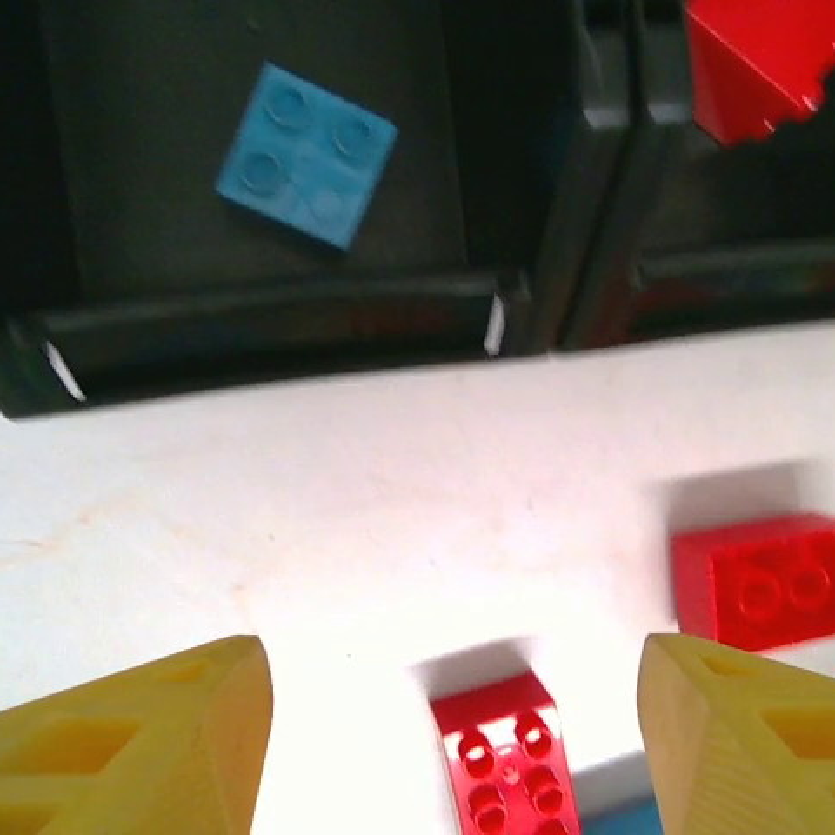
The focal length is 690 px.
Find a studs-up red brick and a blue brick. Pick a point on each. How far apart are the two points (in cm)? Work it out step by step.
Studs-up red brick: at (496, 766), depth ≈ 17.5 cm
Blue brick: at (308, 153), depth ≈ 15.6 cm
Offset across the image ≈ 15.6 cm
Depth offset = 17.5 − 15.6 = 1.9 cm
Straight-line distance = √(offset across the image² + depth offset²) = √(15.6² + 1.9²) = 15.7 cm
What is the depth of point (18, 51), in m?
0.14
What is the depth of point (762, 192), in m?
0.20
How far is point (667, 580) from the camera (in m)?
0.20
